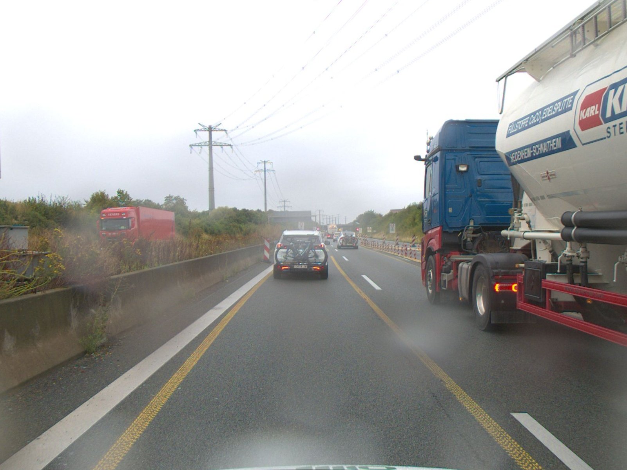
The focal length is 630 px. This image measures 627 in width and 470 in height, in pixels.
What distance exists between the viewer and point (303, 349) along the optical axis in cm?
834

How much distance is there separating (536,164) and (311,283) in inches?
468

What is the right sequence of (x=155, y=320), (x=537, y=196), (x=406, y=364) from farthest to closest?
(x=155, y=320), (x=537, y=196), (x=406, y=364)

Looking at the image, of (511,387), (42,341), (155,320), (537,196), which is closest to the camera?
(511,387)

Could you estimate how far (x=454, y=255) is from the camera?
12.8 meters

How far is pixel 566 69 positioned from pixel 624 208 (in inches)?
84.2

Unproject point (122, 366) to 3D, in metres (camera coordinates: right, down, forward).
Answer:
(-2.20, 1.44, 7.29)

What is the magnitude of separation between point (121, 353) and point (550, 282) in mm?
5321

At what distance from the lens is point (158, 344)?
870 cm

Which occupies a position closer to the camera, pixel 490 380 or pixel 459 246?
pixel 490 380

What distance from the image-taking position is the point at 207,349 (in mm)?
8251

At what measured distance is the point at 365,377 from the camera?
6757mm

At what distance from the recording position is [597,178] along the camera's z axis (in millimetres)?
6584

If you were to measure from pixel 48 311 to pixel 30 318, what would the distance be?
0.52 m

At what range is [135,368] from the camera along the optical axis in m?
7.14

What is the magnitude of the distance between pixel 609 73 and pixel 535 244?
4308 mm

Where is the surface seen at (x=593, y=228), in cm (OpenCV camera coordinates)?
(286, -6, 647)

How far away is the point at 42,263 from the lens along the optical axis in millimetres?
7883

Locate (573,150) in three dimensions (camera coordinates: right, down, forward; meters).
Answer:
(2.82, -0.88, 6.87)

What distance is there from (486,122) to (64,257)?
852cm

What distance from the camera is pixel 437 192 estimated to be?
1349cm

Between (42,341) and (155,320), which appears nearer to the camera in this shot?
(42,341)

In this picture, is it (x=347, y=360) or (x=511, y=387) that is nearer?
(x=511, y=387)
